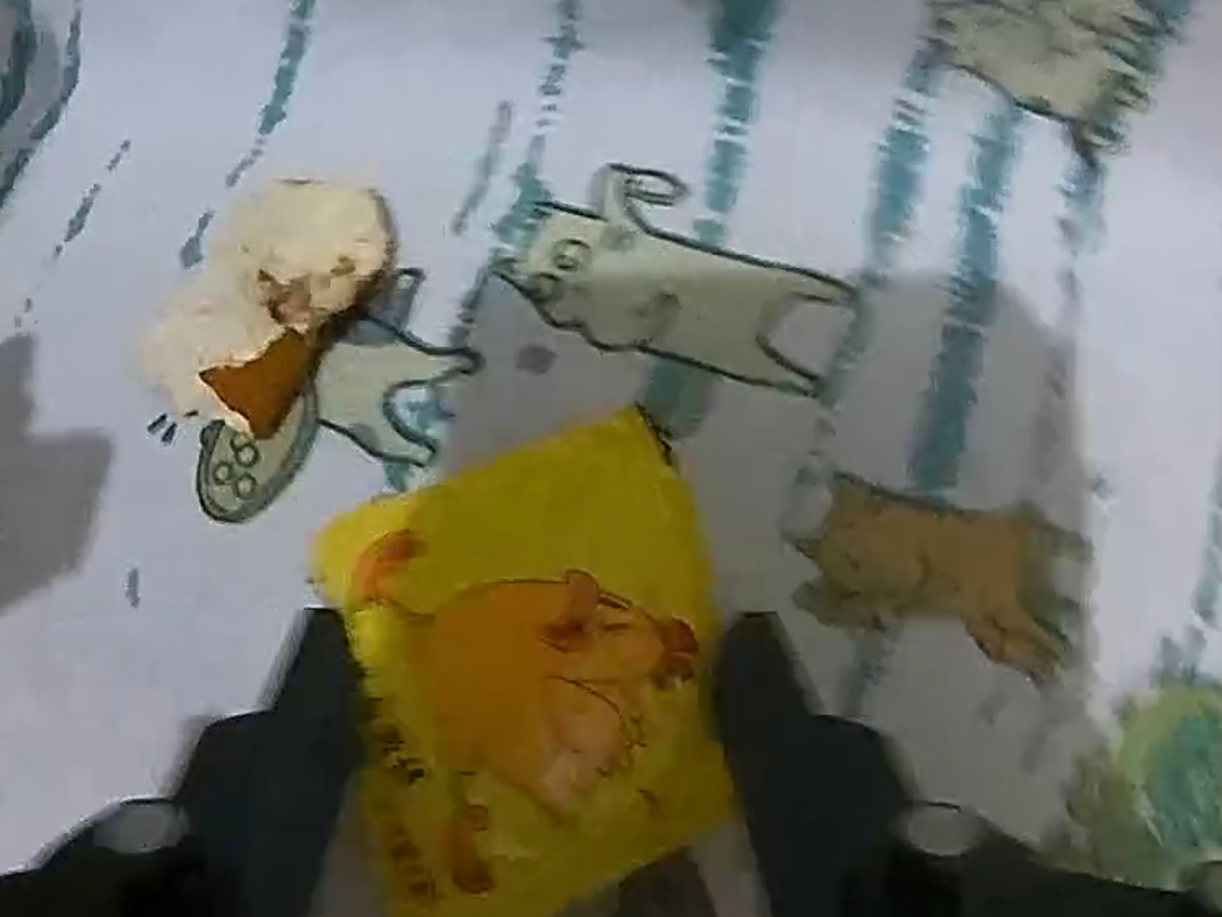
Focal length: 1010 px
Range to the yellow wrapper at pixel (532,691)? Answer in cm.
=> Roughly 12 cm.
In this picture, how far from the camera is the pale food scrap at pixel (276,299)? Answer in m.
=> Roughly 0.15 m.
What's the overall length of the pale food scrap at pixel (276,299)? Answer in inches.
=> Roughly 2 in.
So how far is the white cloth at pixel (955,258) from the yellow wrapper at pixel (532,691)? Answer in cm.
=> Roughly 9 cm.
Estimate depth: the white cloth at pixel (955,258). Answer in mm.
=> Roughly 150 mm.
